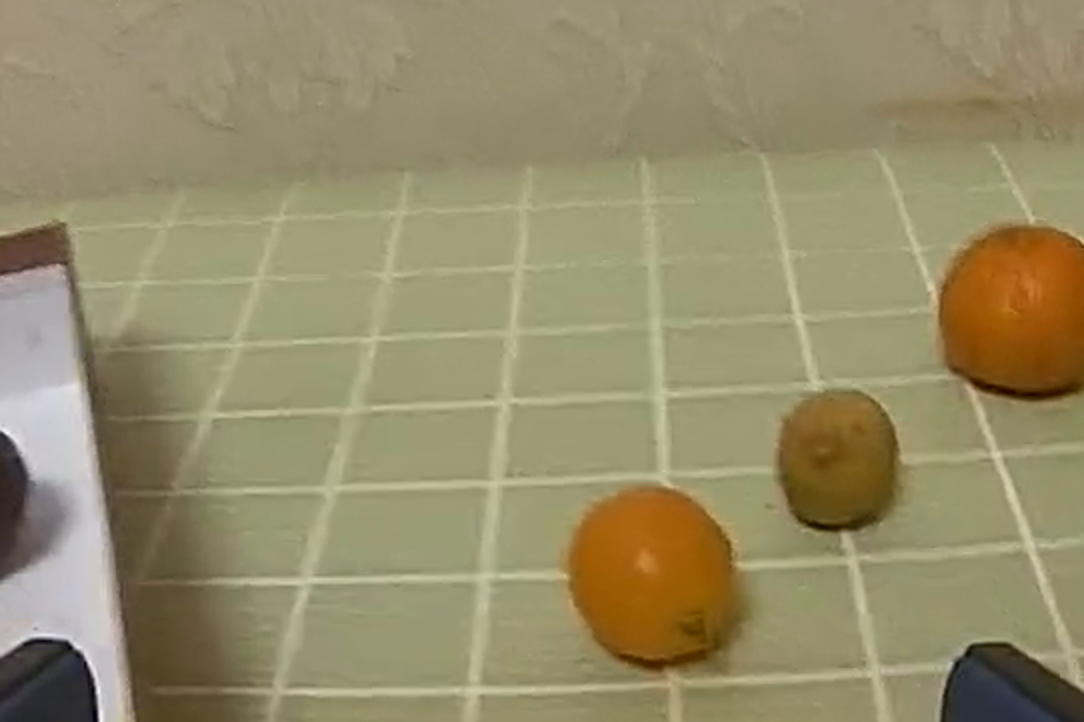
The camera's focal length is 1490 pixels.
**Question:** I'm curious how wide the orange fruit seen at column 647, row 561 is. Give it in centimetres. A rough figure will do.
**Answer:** roughly 3 centimetres

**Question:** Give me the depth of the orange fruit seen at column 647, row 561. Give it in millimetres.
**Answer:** 268 millimetres.

